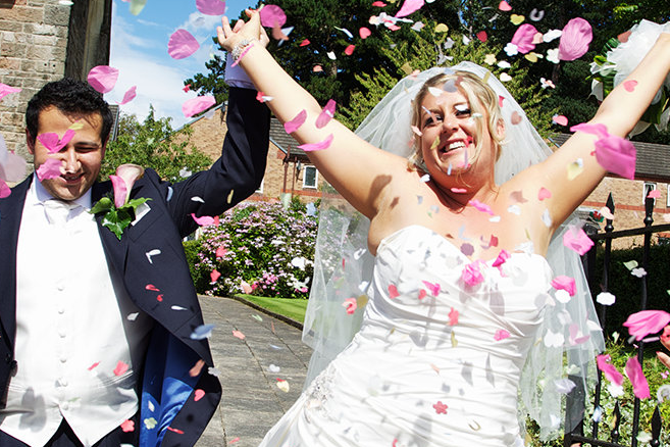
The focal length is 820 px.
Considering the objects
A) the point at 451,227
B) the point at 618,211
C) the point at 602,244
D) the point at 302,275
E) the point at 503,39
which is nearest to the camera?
the point at 451,227

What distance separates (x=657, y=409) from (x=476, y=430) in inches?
31.9

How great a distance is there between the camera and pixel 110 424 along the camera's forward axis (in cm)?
272

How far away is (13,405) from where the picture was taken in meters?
2.66

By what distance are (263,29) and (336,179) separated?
605 mm

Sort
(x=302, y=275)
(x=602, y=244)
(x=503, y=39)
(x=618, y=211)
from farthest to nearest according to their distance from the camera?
(x=618, y=211) → (x=503, y=39) → (x=302, y=275) → (x=602, y=244)

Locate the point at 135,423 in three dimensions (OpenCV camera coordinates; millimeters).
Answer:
(-686, 686, 2787)

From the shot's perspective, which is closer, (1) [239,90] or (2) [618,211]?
(1) [239,90]

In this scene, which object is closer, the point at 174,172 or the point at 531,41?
the point at 531,41

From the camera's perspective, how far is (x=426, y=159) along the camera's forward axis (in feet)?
8.90

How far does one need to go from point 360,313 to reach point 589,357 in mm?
861

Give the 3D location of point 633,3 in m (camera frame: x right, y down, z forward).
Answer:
(6.11, -4.49, 16.79)

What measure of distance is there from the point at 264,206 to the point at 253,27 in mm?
16195

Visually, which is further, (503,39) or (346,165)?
(503,39)

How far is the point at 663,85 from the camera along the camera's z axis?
2616mm

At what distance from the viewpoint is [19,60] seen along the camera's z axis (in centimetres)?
1448

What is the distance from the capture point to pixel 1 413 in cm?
267

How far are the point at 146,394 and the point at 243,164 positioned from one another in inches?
34.0

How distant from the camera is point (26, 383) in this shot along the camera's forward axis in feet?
8.76

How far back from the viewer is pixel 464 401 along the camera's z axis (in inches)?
90.9

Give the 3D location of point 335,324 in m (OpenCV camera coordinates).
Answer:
(0.00, 0.37, 2.98)

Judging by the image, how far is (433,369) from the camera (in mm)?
2355

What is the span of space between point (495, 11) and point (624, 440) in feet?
91.3
